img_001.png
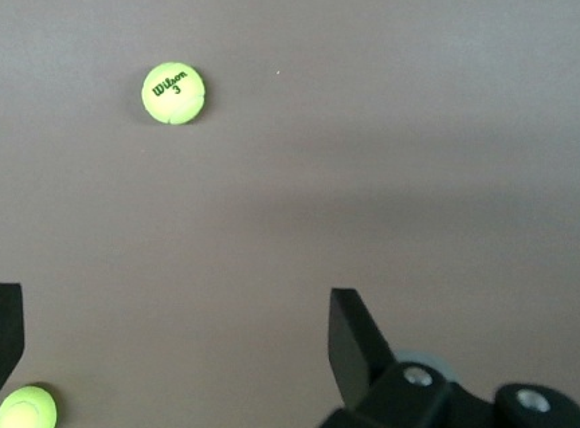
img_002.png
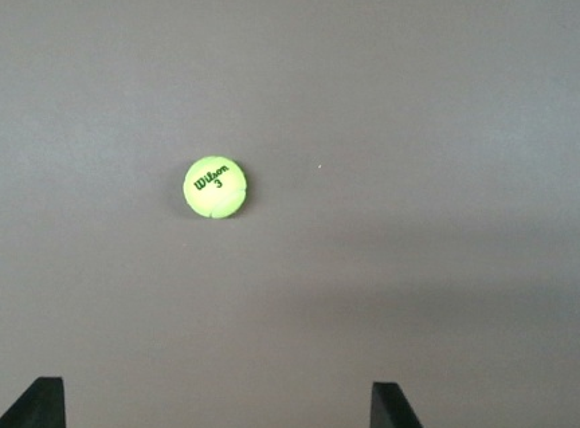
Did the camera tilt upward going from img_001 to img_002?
Yes.
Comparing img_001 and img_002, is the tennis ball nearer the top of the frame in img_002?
No.
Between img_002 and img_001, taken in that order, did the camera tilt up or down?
Down.
